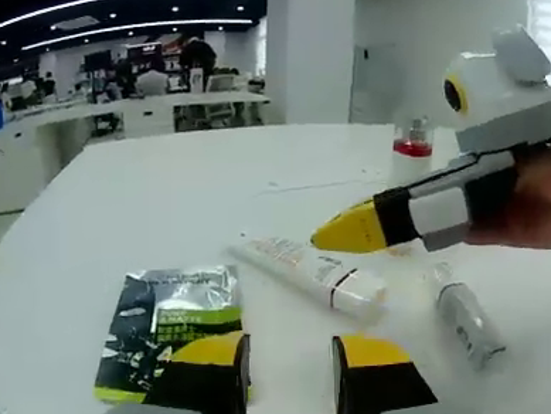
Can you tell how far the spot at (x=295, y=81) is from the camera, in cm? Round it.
About 255 cm.
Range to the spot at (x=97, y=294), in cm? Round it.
About 26 cm.
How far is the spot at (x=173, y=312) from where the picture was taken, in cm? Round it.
About 24 cm.
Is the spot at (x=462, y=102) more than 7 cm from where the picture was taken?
Yes.
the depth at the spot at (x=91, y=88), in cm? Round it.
About 424 cm.
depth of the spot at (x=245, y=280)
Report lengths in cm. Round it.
About 30 cm.
